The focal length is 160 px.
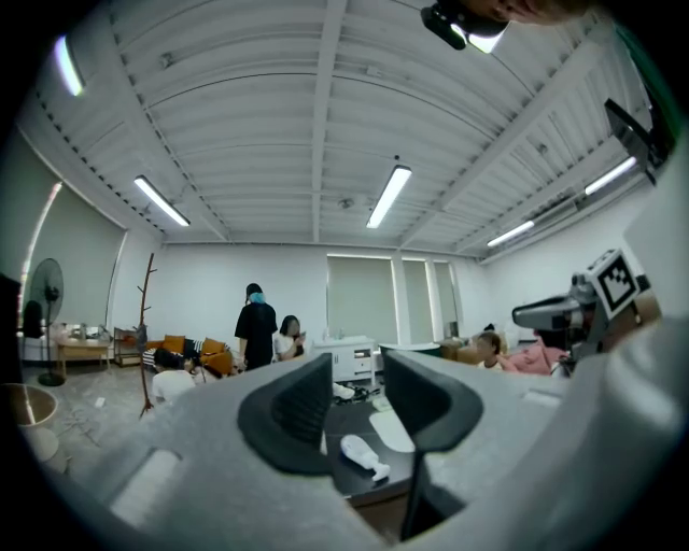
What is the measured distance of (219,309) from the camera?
252.9 centimetres

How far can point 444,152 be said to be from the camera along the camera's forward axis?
1.472 m

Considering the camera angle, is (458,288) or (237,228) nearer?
(237,228)

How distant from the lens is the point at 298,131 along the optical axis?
4.067ft

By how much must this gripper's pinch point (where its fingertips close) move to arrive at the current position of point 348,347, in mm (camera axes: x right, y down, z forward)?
(-88, 1140, 2335)

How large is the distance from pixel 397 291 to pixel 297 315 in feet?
7.024

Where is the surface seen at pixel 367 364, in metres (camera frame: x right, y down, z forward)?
(0.233, 1.508, 2.440)

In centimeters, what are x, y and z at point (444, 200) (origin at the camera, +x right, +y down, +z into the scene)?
(137.1, -108.5, 216.1)

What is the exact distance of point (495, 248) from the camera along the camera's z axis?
385.3cm

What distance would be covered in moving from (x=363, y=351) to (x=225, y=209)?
325.9cm

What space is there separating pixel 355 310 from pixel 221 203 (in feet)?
10.014

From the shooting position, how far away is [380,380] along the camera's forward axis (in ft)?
8.135

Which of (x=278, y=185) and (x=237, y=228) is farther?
(x=237, y=228)

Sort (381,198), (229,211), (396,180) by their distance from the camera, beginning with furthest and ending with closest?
(229,211)
(381,198)
(396,180)

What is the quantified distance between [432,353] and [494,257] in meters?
3.443

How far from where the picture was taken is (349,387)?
6.414 feet

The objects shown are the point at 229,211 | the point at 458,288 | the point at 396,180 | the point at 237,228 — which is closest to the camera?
the point at 396,180

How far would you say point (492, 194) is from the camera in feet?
6.655

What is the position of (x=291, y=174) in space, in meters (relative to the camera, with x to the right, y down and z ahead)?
(-0.766, -1.204, 1.758)

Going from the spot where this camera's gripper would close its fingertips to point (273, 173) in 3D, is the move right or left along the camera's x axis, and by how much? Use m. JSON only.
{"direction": "left", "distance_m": 0.979}

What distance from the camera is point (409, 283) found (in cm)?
368.1

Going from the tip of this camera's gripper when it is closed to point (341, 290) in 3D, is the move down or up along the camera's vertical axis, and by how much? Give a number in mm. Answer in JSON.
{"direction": "down", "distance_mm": 309}

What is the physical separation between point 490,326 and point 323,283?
332.1 centimetres

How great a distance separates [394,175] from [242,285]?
3.112 metres

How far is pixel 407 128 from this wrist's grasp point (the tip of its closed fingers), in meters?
1.935

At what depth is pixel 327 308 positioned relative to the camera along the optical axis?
310.2 centimetres

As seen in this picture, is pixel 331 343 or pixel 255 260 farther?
pixel 255 260
